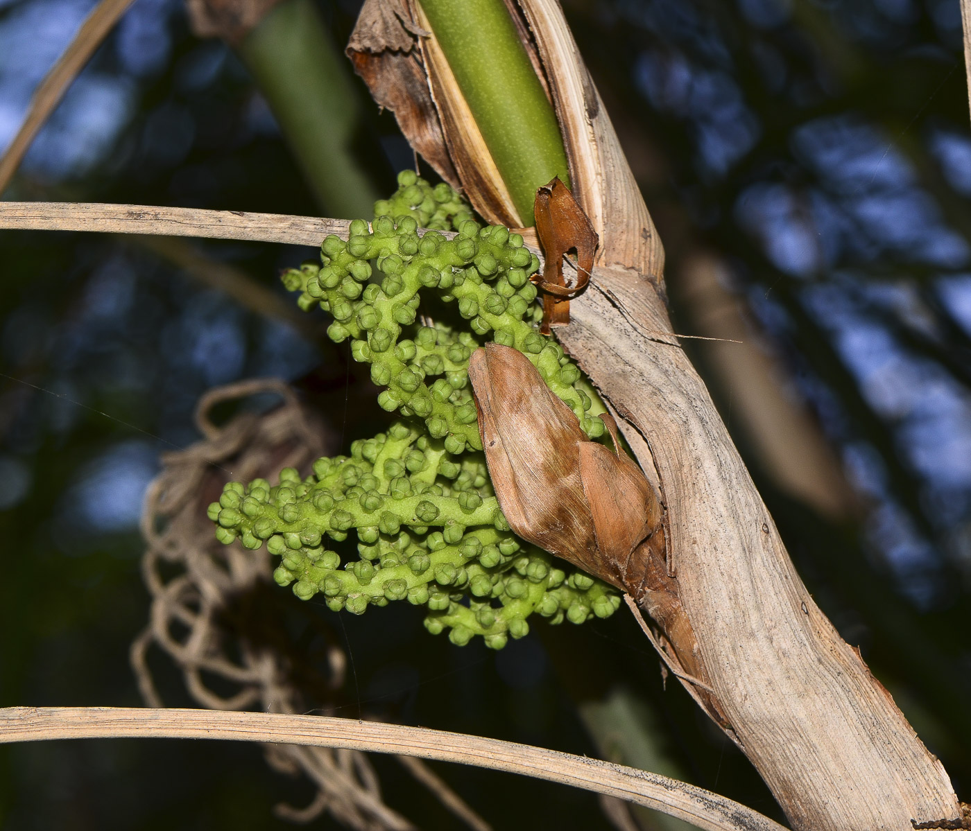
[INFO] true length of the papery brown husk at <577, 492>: 2.5 inches
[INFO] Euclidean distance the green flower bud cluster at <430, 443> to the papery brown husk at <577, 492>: 1.1 inches
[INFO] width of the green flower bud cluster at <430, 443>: 2.2 inches
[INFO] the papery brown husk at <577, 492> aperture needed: 0.8 inches
